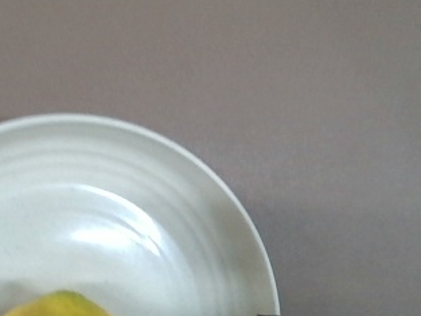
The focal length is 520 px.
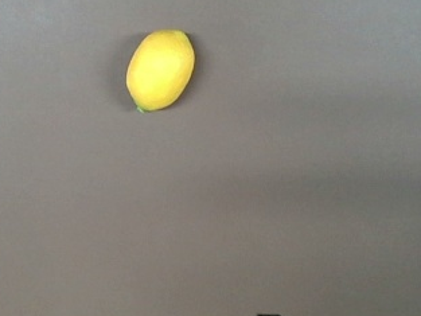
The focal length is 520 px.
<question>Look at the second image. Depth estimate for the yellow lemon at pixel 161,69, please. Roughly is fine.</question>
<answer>52 cm</answer>
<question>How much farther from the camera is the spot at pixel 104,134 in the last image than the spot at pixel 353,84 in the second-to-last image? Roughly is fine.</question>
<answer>27 cm</answer>
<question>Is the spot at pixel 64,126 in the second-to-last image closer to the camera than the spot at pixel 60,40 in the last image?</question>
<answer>yes</answer>
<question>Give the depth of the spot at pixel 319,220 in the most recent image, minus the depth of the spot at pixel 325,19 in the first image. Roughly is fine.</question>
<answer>33 cm</answer>
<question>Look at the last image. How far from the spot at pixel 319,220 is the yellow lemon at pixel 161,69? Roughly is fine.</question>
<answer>26 cm</answer>
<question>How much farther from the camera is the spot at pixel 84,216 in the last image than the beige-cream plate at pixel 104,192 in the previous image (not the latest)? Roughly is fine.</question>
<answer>37 cm</answer>
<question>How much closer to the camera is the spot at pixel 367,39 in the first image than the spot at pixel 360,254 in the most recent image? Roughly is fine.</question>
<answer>33 cm</answer>
